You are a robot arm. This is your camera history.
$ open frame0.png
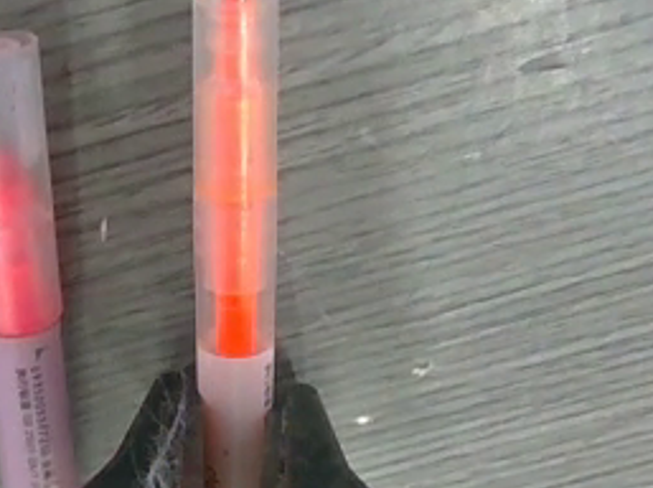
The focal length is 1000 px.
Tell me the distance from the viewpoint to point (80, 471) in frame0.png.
Approx. 15.3 centimetres
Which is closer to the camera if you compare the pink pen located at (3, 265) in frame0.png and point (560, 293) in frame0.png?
The pink pen located at (3, 265) in frame0.png
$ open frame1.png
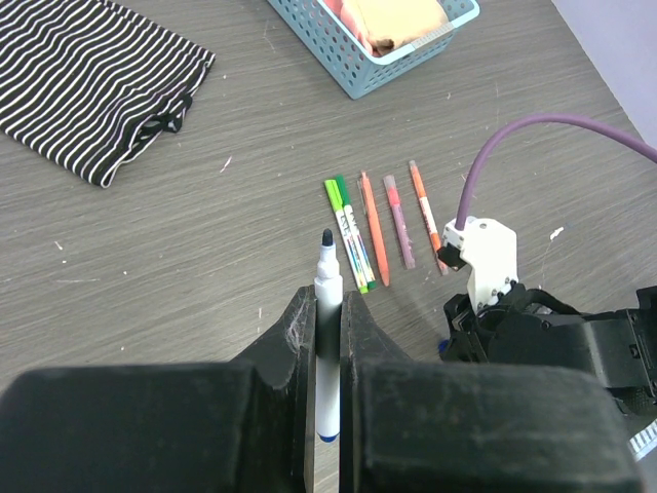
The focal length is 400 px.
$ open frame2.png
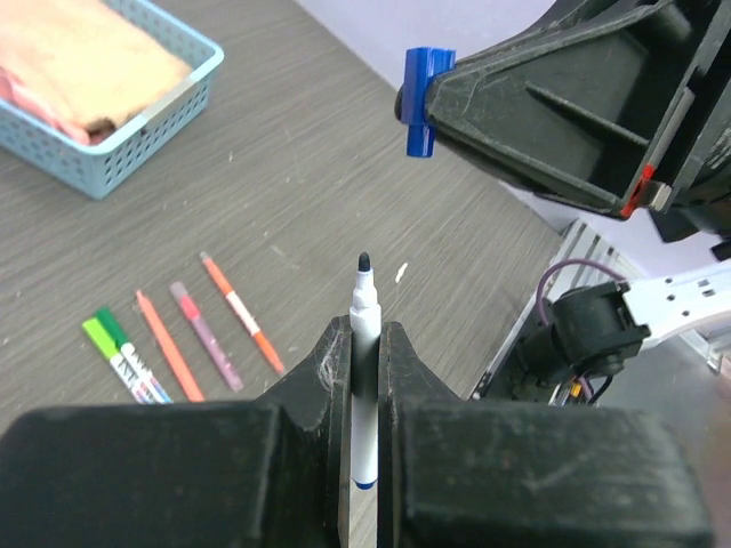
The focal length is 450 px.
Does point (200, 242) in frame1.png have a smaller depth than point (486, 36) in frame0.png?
No
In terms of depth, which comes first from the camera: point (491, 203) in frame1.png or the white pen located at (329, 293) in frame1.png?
The white pen located at (329, 293) in frame1.png
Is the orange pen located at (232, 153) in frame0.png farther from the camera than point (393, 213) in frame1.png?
No
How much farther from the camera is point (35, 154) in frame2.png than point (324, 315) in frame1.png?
28.7 centimetres
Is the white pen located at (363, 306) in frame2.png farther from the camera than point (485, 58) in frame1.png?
No
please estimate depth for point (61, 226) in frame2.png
Approx. 41.7 centimetres
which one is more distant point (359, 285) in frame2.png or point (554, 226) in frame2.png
Point (554, 226) in frame2.png
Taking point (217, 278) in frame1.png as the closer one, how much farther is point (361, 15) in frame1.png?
Approx. 7.3 centimetres
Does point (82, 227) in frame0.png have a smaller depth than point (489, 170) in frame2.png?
Yes
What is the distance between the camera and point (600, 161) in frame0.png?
Approx. 14.5 centimetres
